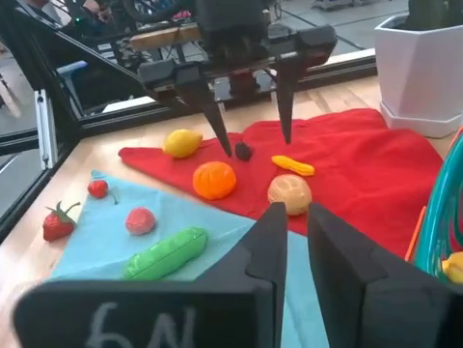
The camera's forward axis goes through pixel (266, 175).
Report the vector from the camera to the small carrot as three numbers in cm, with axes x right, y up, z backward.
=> (3.7, 0.8, -40.5)
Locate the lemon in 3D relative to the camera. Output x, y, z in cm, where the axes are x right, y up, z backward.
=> (-12.4, 4.2, -47.1)
